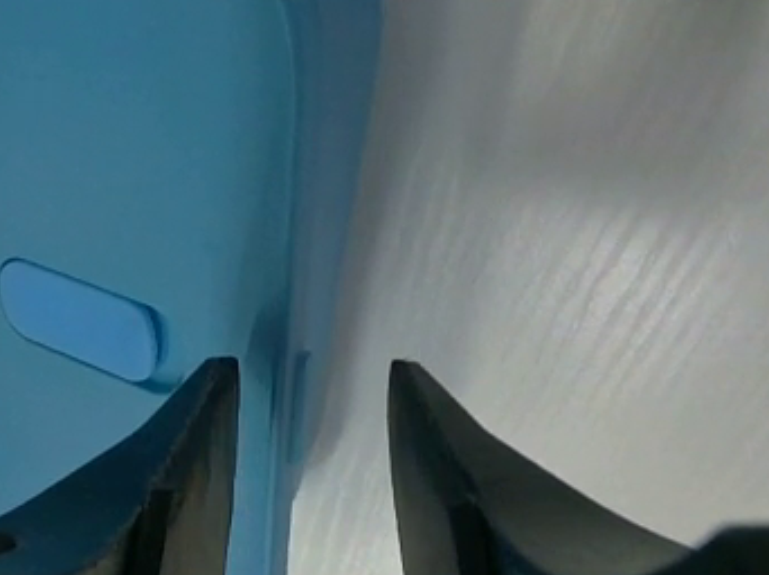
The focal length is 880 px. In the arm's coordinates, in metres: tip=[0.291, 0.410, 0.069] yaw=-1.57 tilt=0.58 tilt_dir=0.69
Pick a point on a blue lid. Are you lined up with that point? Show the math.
Blue lid: pixel (84, 30)
Where the gripper would land: (410, 253)
Error right in the image ≈ -0.042 m
Error up in the image ≈ 0.055 m
Image right, in the arm's axes = (cos(yaw), sin(yaw)) = (cos(-1.57), sin(-1.57)) = (0.001, -1.000)
Image up, in the arm's axes = (-sin(yaw), cos(yaw)) = (1.000, 0.001)
Move = error right × image right + error up × image up = -0.042 × (0.001, -1.000) + 0.055 × (1.000, 0.001) = (0.055, 0.042) m
New position = tip + move = (0.291, 0.410) + (0.055, 0.042) = (0.346, 0.452) m
Distance to move = √(0.055² + 0.042²) = 0.069 m
Lined up (within 0.02 m)? 0.069 ≥ 0.02, so no
